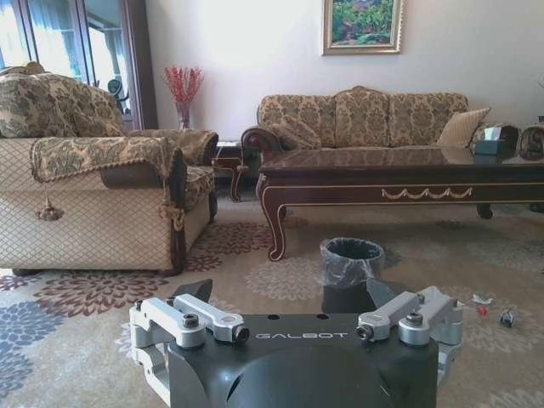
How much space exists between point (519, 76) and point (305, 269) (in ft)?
11.185

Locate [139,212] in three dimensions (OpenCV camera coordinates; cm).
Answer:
(-61.2, 1.8, 153.1)

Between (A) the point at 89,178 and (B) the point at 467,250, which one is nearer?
(A) the point at 89,178

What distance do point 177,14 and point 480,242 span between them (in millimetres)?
3431

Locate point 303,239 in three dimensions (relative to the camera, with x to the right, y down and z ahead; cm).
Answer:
(19.3, 19.3, 213.8)

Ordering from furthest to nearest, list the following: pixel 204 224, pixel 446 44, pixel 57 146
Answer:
pixel 446 44 → pixel 204 224 → pixel 57 146

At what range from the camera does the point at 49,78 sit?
1681 mm

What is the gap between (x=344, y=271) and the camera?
1.198 metres

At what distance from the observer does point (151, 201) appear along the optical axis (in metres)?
1.511

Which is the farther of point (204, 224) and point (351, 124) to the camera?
point (351, 124)

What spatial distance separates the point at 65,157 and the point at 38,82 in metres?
0.526

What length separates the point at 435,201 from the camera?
5.637 feet

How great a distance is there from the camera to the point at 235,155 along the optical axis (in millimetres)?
2931

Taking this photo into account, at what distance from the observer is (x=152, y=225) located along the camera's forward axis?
1551 mm

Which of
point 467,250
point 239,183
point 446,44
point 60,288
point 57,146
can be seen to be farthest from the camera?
point 446,44

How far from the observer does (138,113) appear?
3266 millimetres

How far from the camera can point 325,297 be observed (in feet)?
4.304

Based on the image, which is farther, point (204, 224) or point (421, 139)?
point (421, 139)

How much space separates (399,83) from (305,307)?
3.012 metres

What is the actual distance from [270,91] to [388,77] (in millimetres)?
1254

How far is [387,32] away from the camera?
3394mm

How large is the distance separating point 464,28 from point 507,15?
42.1 centimetres

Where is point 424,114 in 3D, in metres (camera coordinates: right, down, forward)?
(1.480, -0.929, 3.271)
